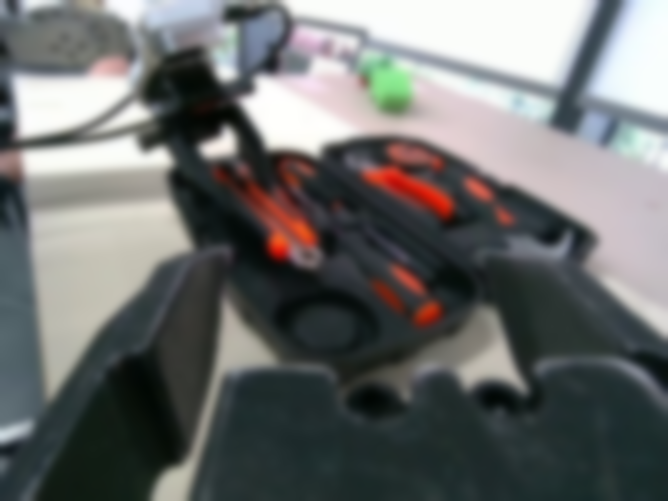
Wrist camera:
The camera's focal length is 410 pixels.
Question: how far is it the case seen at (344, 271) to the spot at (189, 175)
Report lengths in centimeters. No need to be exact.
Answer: around 12 centimeters

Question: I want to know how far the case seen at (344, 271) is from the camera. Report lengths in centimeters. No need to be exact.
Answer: around 26 centimeters

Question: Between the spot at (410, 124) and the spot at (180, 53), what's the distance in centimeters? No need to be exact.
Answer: around 45 centimeters

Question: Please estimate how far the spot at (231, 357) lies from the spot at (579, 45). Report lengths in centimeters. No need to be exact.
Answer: around 91 centimeters

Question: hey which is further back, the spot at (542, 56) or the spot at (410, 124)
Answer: the spot at (542, 56)

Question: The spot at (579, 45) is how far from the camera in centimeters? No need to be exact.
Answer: around 80 centimeters

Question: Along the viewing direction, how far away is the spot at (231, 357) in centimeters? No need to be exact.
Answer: around 22 centimeters

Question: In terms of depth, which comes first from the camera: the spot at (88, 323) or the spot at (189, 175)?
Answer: the spot at (88, 323)

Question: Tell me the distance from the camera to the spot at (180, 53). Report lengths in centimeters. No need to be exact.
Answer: around 24 centimeters

